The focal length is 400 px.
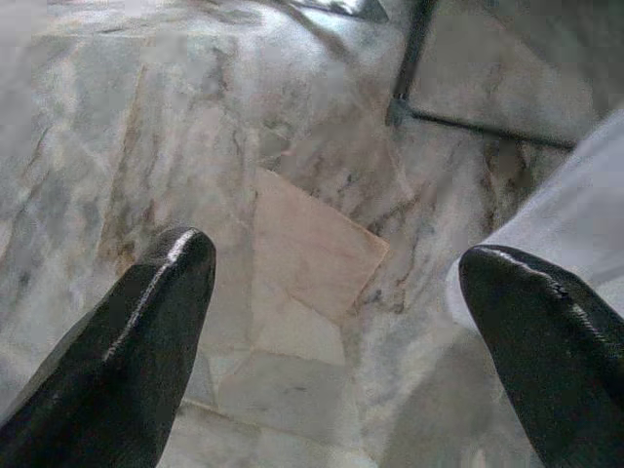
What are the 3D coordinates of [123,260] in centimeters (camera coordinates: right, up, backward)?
(-38.1, -5.2, -77.8)

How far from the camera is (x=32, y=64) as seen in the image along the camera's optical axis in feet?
3.283

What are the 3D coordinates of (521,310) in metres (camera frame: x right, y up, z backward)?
(0.040, -0.015, -0.079)

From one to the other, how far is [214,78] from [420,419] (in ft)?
2.967

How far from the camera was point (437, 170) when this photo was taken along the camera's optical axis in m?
0.931

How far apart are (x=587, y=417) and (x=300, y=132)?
938 millimetres

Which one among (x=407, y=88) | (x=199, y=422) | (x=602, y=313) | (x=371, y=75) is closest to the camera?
(x=602, y=313)

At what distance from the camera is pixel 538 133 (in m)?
1.016

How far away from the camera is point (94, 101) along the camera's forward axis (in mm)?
957

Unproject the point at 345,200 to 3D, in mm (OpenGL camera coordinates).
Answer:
(60, 75, -875)

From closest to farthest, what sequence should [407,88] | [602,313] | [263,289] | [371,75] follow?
[602,313]
[263,289]
[407,88]
[371,75]

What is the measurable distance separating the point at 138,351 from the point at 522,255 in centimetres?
7.6

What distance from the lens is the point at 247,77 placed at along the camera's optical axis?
1027mm

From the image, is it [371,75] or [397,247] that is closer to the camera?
[397,247]

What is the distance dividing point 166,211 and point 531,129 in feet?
2.987

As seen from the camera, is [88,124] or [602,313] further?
[88,124]

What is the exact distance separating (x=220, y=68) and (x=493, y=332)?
3.569 feet

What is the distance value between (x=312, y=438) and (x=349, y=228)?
0.403 m

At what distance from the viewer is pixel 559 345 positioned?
68 millimetres

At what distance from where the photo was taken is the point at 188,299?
3.24 inches

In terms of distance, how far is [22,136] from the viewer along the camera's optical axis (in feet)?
2.950

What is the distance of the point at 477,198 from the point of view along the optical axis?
903 mm

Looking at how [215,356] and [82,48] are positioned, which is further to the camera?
[82,48]
